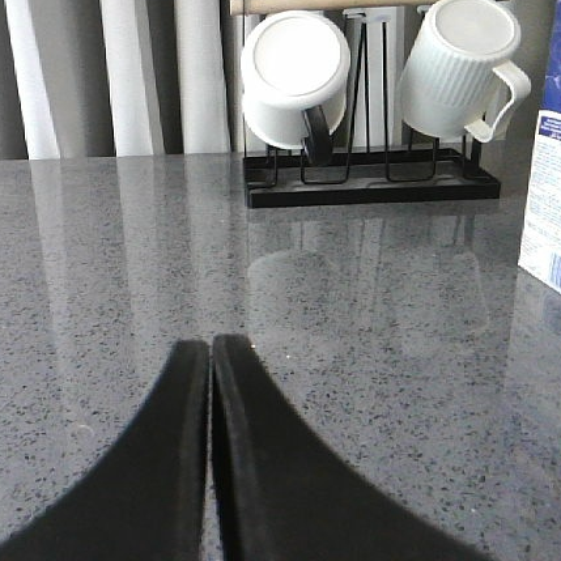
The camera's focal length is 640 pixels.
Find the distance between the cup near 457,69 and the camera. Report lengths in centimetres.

50.4 centimetres

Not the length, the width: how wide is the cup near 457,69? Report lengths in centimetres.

9.7 centimetres

